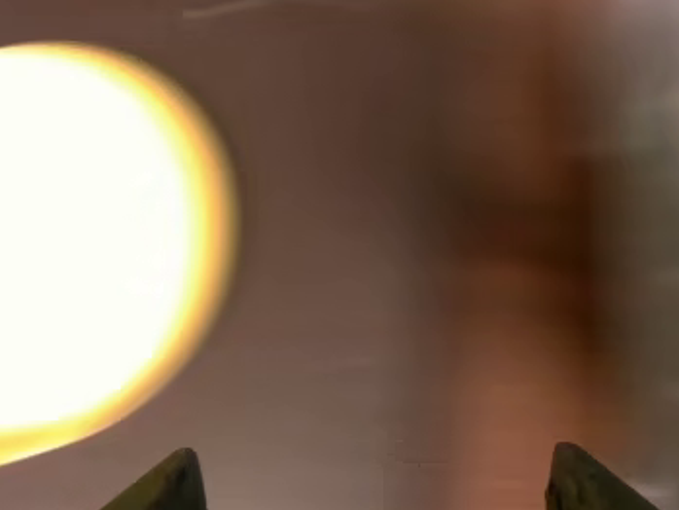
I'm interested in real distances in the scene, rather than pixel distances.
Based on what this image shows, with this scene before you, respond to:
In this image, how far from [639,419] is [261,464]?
16.8 cm

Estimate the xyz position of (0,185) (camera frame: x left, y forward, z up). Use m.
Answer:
(0.160, 0.304, 0.032)

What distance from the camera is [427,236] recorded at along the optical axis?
296mm

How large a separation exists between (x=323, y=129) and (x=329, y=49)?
0.143 ft

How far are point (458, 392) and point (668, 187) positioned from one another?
14.1cm

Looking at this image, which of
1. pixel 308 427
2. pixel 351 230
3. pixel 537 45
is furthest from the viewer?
pixel 537 45

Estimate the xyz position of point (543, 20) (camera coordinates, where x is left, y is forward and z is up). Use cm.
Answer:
(-10.6, 32.6, 12.2)

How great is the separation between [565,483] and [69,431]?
0.245m

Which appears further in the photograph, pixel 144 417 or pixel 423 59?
pixel 423 59

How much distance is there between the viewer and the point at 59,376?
281 millimetres

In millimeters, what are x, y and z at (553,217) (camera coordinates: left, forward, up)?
(-103, 298, 18)

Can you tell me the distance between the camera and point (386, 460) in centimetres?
27.1

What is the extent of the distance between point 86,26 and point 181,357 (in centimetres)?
17.6

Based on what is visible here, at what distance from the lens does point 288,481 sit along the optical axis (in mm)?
270

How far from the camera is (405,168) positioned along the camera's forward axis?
304 millimetres

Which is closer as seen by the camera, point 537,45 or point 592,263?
point 592,263

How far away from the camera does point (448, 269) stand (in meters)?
0.292

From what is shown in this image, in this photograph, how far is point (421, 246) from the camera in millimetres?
295

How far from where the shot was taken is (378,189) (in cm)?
30.2

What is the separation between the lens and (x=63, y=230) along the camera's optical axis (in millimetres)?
298

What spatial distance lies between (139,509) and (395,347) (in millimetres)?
217

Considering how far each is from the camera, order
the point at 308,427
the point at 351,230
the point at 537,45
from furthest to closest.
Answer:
the point at 537,45 → the point at 351,230 → the point at 308,427

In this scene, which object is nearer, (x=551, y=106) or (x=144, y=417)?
(x=144, y=417)
